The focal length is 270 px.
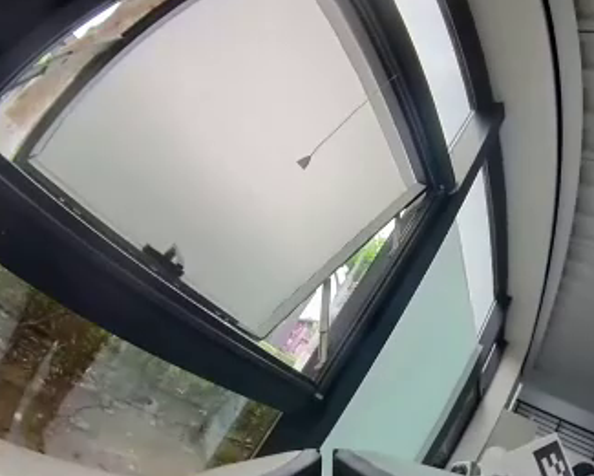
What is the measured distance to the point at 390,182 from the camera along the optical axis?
0.908m

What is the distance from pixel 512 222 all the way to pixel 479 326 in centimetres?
92.7

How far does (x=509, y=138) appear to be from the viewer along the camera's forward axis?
4.044ft

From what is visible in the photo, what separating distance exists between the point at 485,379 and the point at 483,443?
0.706 meters

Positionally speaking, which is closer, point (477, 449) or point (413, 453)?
point (413, 453)

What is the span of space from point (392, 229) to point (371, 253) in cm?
10.8

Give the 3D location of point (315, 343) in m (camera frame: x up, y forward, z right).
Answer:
(-0.303, 0.758, 0.050)

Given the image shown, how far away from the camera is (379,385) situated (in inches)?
38.04

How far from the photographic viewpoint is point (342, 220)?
0.888 meters

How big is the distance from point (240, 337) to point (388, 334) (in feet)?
1.448

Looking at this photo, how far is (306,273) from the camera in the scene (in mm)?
897

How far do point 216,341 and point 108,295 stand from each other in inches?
7.27

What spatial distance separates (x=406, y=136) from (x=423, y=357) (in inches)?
40.35

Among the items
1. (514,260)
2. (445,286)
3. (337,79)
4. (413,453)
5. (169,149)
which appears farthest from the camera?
(514,260)

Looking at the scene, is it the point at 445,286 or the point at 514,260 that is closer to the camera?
the point at 445,286

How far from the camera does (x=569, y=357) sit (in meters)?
2.130

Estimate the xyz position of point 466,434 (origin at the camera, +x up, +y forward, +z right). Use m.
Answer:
(-1.963, 2.042, 1.783)

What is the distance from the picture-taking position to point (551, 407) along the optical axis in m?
2.452

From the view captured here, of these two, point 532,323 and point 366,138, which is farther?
point 532,323

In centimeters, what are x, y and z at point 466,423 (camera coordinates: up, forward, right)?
(-186.6, 211.2, 179.9)

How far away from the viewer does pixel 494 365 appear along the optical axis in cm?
232.0

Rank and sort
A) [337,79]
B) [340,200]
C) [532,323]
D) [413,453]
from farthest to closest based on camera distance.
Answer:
[532,323] → [413,453] → [340,200] → [337,79]

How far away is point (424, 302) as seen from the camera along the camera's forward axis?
1.103 meters
